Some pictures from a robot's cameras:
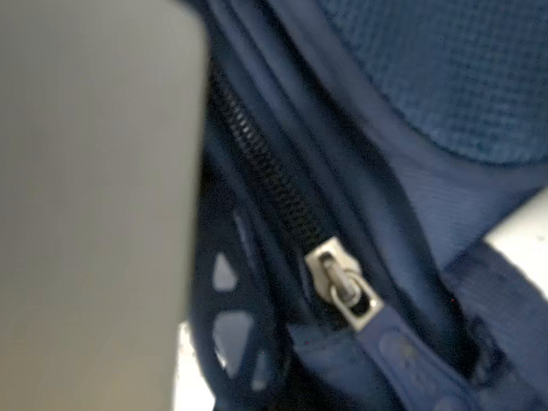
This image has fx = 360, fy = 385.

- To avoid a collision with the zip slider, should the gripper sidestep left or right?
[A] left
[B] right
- [A] left
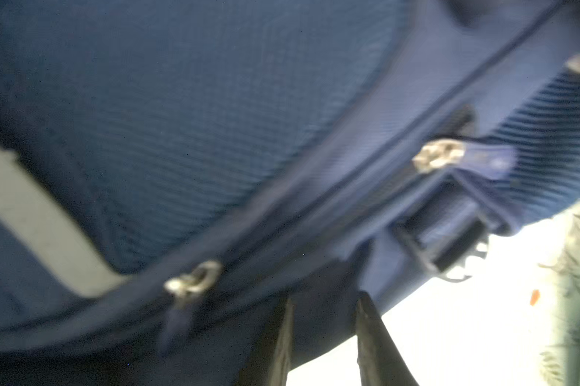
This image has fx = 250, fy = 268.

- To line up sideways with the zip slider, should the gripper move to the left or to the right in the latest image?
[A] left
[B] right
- [B] right
